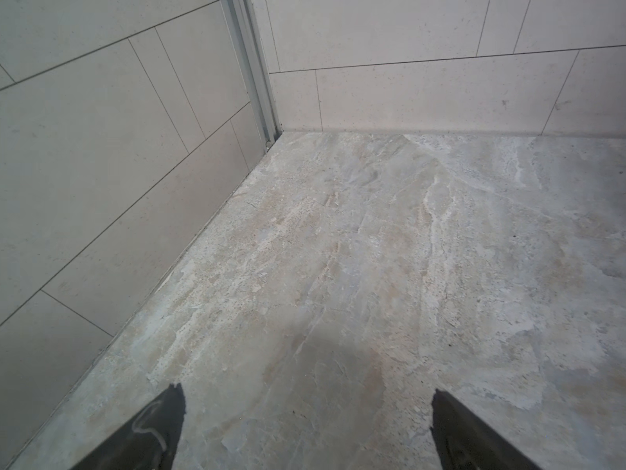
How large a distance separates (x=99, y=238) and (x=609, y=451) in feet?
1.334

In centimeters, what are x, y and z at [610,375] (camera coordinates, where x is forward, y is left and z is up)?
(15.6, -17.9, -7.8)

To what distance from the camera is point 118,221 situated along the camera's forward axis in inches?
10.95

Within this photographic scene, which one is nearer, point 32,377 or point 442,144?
point 32,377

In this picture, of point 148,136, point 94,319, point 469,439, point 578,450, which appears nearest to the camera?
point 469,439

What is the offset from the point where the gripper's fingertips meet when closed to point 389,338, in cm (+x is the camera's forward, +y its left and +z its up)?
(10.0, -5.8, -1.7)

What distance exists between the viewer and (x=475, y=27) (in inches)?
12.65

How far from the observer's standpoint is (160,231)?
0.324 meters

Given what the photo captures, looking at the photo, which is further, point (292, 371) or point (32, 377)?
point (32, 377)

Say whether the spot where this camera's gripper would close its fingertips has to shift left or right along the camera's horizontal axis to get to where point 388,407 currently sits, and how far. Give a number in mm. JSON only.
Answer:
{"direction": "right", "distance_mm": 50}

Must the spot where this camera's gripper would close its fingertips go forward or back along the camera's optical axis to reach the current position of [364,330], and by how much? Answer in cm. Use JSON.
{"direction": "forward", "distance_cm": 10.8}

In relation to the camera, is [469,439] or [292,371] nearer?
[469,439]

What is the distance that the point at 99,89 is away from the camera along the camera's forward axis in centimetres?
25.1

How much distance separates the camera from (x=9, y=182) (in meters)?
0.201

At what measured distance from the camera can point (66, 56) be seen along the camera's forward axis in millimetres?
226

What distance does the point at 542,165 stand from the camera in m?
0.288

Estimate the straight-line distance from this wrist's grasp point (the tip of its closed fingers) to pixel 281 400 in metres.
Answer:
0.101

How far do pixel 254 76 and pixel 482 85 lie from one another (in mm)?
329

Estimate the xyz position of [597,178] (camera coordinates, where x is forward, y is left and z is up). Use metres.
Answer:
(0.262, -0.276, 0.051)

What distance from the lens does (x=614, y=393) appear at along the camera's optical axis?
15.0 centimetres

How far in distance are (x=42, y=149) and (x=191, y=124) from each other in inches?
6.33

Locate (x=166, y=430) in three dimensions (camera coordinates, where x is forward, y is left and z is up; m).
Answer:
(0.074, 0.043, -0.054)

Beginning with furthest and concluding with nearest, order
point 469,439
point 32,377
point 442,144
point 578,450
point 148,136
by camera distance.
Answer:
point 442,144, point 148,136, point 32,377, point 578,450, point 469,439

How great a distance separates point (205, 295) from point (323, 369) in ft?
0.432

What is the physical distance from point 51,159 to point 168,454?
262 millimetres

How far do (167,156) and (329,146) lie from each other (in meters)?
0.216

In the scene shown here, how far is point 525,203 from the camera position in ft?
0.838
